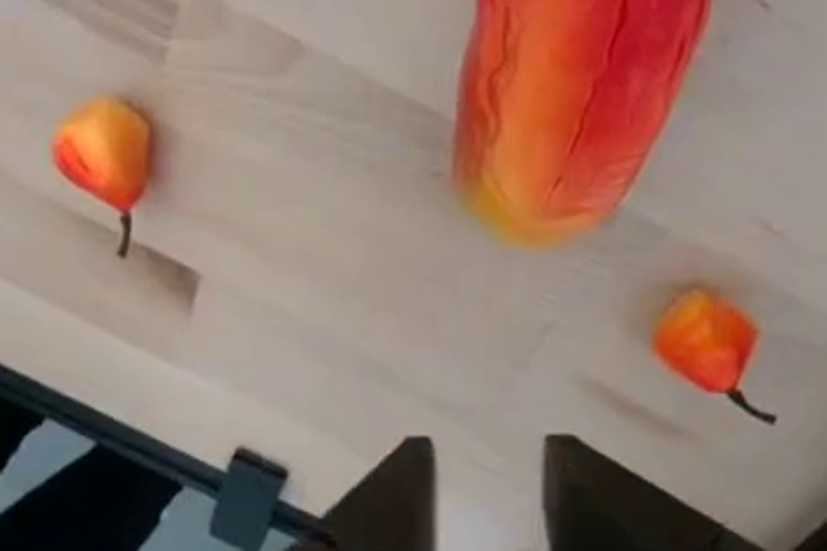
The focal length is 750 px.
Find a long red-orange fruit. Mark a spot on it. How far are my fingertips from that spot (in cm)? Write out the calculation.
Where the fingertips would meet: pixel (485, 464), depth ~ 10.9 cm
Long red-orange fruit: pixel (582, 56), depth ~ 16.0 cm
Forward = object depth - fingertip depth = 16.0 - 10.9 = 5.1 cm
Right of the fingertips ~ 2.6 cm
Down from the fingertips ~ -7.9 cm
Straight-line distance = sqrt(forward**2 + right**2 + down**2) = sqrt(5.1**2 + 2.6**2 + (-7.9)**2) = 9.8 cm
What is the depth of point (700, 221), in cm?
22.7
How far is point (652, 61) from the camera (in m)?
0.160
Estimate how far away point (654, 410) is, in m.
0.266
